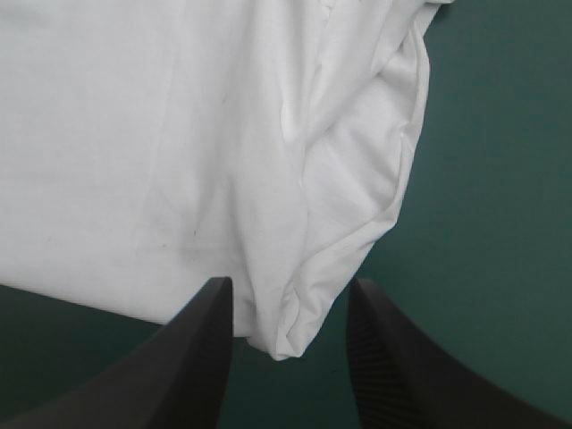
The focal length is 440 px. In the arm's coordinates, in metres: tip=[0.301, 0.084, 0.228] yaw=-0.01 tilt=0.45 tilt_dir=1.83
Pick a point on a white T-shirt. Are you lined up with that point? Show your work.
White T-shirt: pixel (189, 142)
Where the gripper would land: (316, 265)
Error right in the image ~ -0.080 m
Error up in the image ~ 0.073 m
Image right, in the arm's axes = (cos(yaw), sin(yaw)) = (cos(-0.01), sin(-0.01)) = (1.000, -0.010)
Image up, in the arm's axes = (-sin(yaw), cos(yaw)) = (0.010, 1.000)
Move = error right * image right + error up * image up = -0.080 * (1.000, -0.010) + 0.073 * (0.010, 1.000) = (-0.079, 0.074) m
New position = tip + move = (0.301, 0.084) + (-0.079, 0.074) = (0.222, 0.158) m
Length of the move = sqrt((-0.079)**2 + 0.074**2) = 0.108 m
Lined up (within 0.02 m)? 0.108 >= 0.02, so no
